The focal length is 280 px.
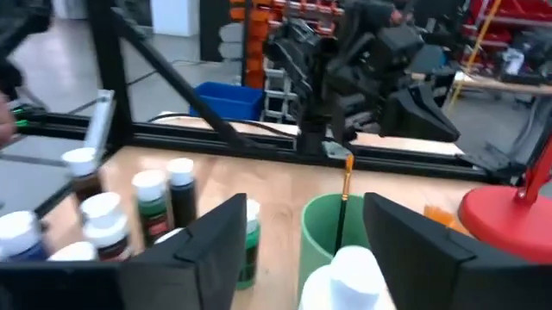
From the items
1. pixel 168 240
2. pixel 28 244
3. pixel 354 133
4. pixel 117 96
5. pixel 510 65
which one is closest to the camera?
pixel 168 240

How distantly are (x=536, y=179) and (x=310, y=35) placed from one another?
0.40m

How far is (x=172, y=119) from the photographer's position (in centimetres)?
62.3

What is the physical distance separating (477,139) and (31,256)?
10.258 feet

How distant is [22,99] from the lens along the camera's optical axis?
55.2 cm

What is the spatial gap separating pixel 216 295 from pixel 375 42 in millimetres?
327

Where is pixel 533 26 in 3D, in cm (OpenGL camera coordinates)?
(271.2, 138.7, -295.3)

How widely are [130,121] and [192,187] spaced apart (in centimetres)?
27.8

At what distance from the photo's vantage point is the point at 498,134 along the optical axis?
271.9 centimetres

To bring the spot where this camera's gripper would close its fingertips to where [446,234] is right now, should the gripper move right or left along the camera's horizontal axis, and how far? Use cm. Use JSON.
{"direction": "right", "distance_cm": 3.2}

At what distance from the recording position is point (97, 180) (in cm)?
32.6

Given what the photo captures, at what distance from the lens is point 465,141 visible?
98.71 inches

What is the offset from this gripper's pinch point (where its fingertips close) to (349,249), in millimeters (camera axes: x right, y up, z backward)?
(27, -30, -37)

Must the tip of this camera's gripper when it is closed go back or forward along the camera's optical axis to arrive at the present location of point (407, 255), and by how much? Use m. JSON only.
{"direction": "back", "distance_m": 0.033}

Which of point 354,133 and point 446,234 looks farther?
point 354,133

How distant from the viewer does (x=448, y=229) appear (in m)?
0.07

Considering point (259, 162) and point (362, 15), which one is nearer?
point (362, 15)

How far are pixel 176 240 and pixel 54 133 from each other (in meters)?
0.62

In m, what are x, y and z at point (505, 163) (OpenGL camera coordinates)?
(0.435, -0.012, -0.529)

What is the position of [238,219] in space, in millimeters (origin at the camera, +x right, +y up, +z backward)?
(-12, -20, -89)

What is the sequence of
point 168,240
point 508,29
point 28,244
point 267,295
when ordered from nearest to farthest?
point 168,240 → point 28,244 → point 267,295 → point 508,29

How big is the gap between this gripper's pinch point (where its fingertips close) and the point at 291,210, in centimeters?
31.4

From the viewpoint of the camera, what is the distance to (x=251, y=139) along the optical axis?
0.55 meters

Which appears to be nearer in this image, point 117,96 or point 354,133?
point 354,133

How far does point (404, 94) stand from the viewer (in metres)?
0.31

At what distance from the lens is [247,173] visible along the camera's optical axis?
0.49 meters

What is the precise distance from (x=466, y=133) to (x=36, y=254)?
3.21m
